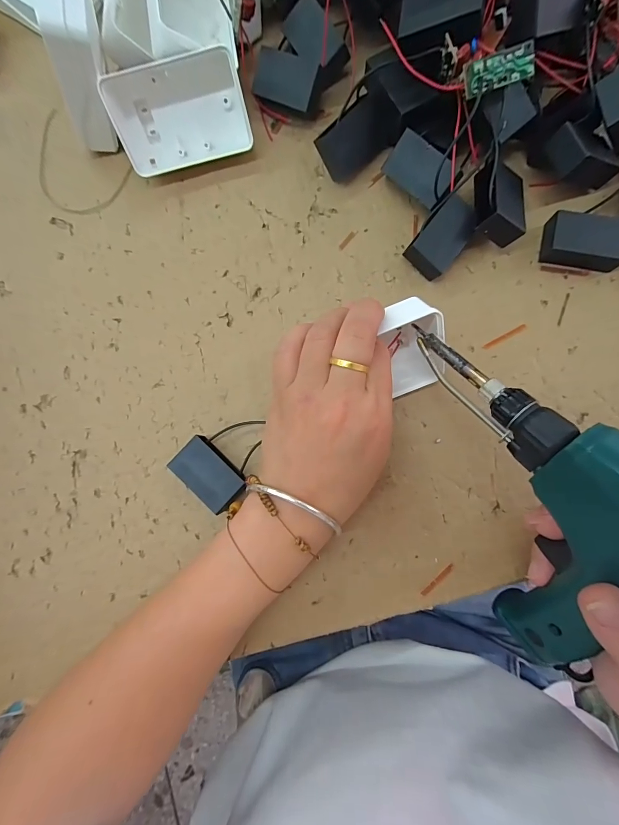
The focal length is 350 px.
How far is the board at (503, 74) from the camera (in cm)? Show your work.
Opposite edges: (463, 82), (534, 58)
Physical size ≈ 4.4 cm
Apparent size = √((534 - 463)² + (82 - 58)²) = 75 px
Depth = focal length · physical size / apparent size = 350 · 4.4 / 75 = 20.5 cm
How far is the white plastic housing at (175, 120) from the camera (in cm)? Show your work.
Opposite edges: (113, 127), (242, 92)
Physical size ≈ 9.5 cm
Apparent size = √((242 - 113)² + (127 - 92)²) = 134 px
Depth = focal length · physical size / apparent size = 350 · 9.5 / 134 = 24.8 cm
